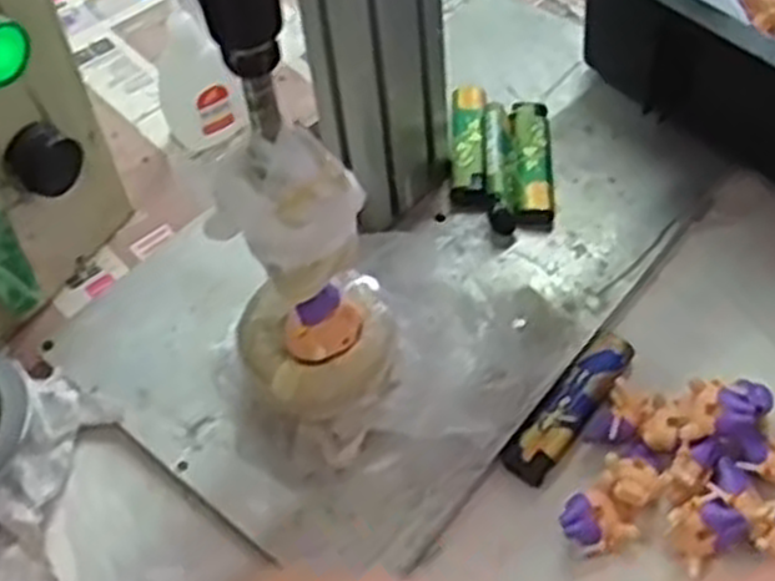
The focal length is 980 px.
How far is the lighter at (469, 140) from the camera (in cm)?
53.5
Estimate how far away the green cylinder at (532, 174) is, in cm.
53.0
